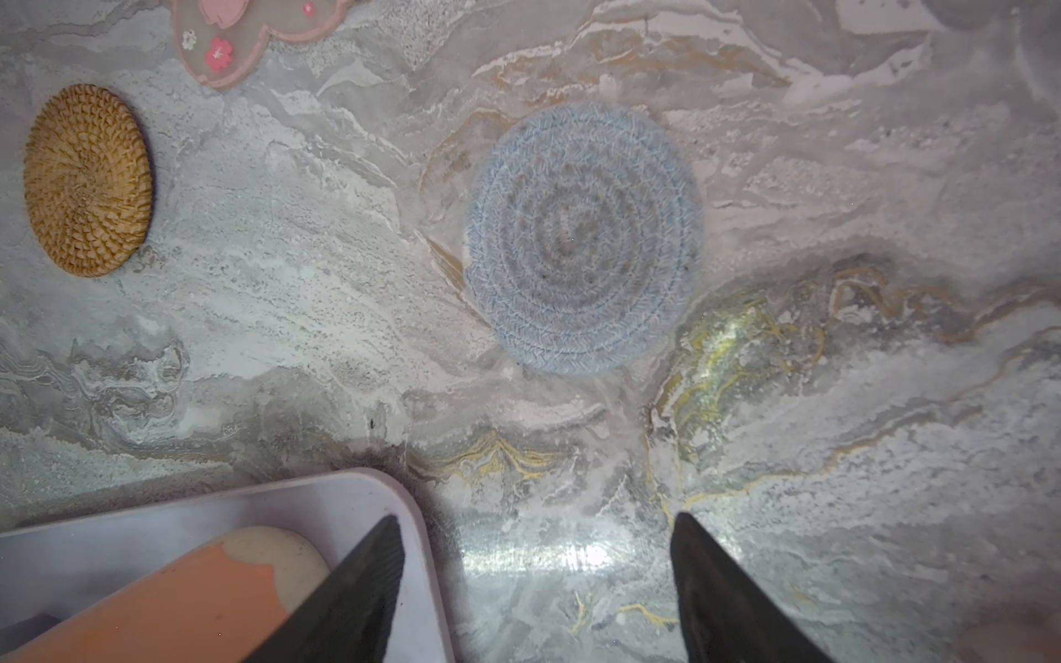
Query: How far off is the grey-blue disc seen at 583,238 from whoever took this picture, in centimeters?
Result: 16.5 cm.
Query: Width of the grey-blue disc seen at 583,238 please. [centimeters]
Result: 10.3 cm.
